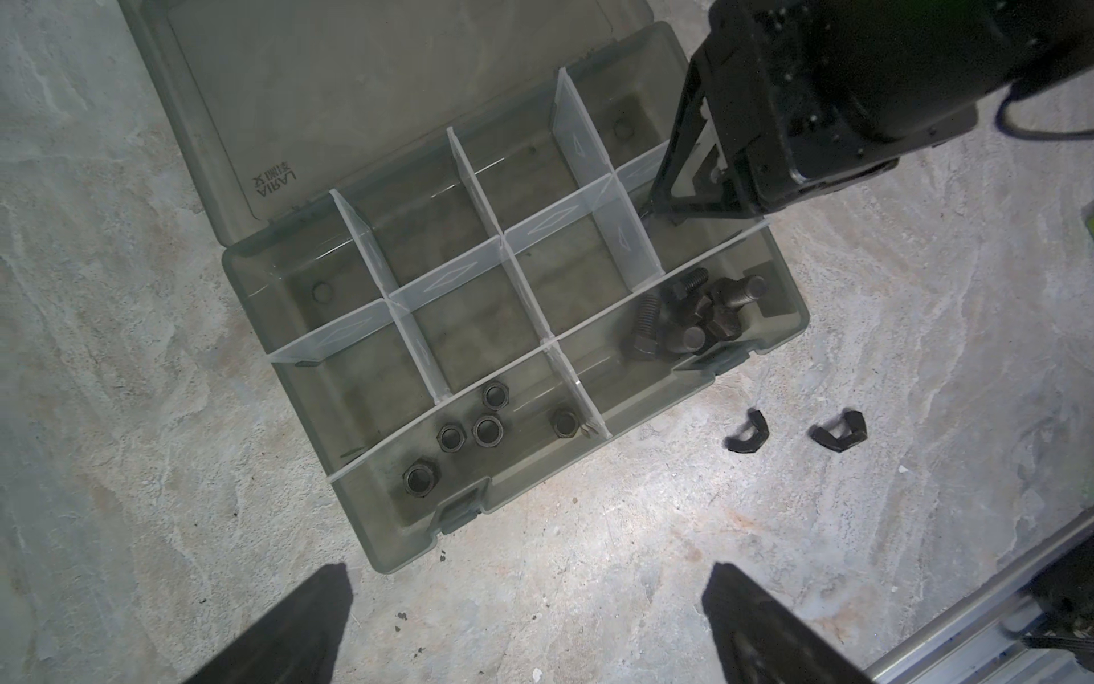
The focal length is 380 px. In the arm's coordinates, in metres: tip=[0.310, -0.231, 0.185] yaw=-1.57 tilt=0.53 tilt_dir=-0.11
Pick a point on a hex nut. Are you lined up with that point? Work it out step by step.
Hex nut: at (488, 431)
Spot straight below the gripper: (516, 449)
Gap right in the picture ≈ -0.019 m
Gap up in the picture ≈ 0.013 m
Picture right, in the arm's axes = (cos(yaw), sin(yaw)) = (cos(-1.57), sin(-1.57)) = (0.001, -1.000)
Picture up, in the arm's axes = (-sin(yaw), cos(yaw)) = (1.000, 0.001)
Move = gap right * picture right + gap up * picture up = -0.019 * (0.001, -1.000) + 0.013 * (1.000, 0.001) = (0.013, 0.019) m
Target = tip + move = (0.310, -0.231) + (0.013, 0.019) = (0.323, -0.212) m
Length of the move = sqrt(0.013^2 + 0.019^2) = 0.023 m
Lined up (within 0.02 m)? 0.023 >= 0.02, so no
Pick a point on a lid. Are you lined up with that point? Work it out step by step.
Lid: at (298, 89)
Spot straight below the gripper: (516, 449)
Gap right in the picture ≈ -0.150 m
Gap up in the picture ≈ 0.234 m
Picture right, in the arm's axes = (cos(yaw), sin(yaw)) = (cos(-1.57), sin(-1.57)) = (0.001, -1.000)
Picture up, in the arm's axes = (-sin(yaw), cos(yaw)) = (1.000, 0.001)
Move = gap right * picture right + gap up * picture up = -0.150 * (0.001, -1.000) + 0.234 * (1.000, 0.001) = (0.234, 0.150) m
Target = tip + move = (0.310, -0.231) + (0.234, 0.150) = (0.544, -0.081) m
Length of the move = sqrt(0.234^2 + 0.150^2) = 0.278 m
Lined up (within 0.02 m)? 0.278 >= 0.02, so no
